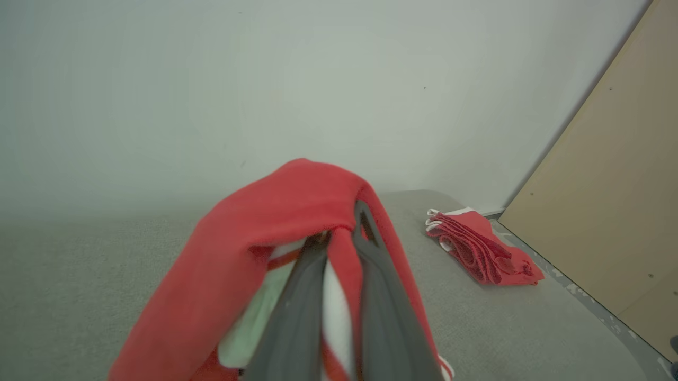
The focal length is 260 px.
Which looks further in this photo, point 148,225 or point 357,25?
point 357,25

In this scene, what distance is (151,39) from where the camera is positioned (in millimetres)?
323

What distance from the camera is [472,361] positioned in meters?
0.276

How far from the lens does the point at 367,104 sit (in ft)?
1.797

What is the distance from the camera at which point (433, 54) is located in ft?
1.799

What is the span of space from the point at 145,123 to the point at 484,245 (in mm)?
543

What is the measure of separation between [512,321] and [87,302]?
0.482m

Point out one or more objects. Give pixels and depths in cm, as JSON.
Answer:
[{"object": "folded garment", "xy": [477, 248], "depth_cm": 38.2}, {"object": "beige board", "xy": [624, 184], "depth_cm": 88.1}]

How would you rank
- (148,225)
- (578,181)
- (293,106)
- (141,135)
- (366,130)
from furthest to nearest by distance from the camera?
(578,181) → (366,130) → (293,106) → (141,135) → (148,225)

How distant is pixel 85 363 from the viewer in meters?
0.175

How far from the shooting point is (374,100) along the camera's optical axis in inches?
21.62

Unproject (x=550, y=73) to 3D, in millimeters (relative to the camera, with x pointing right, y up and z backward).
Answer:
(671, 412, -787)

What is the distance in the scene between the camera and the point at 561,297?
17.08 inches

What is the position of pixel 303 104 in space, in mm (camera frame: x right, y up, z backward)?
(-69, 183, -480)

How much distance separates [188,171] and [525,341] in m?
0.577

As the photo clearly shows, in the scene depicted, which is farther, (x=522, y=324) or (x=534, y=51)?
(x=534, y=51)

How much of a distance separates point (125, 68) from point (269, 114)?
0.210 meters

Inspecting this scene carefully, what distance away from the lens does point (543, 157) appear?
3.826 ft
